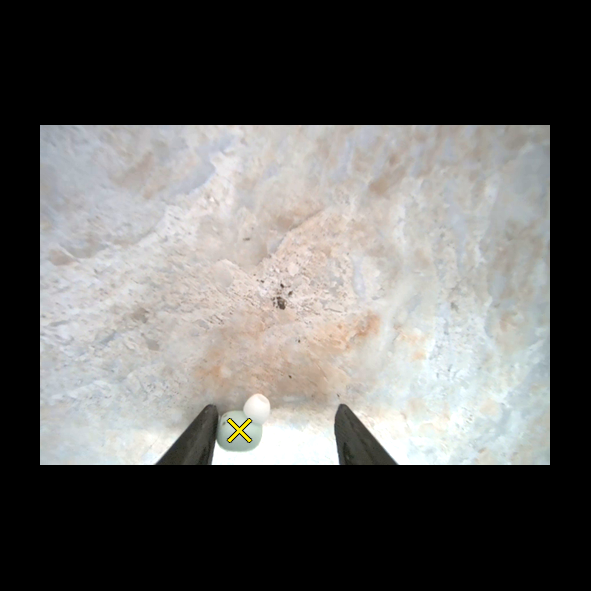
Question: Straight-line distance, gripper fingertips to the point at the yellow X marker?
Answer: 1.5 centimetres.

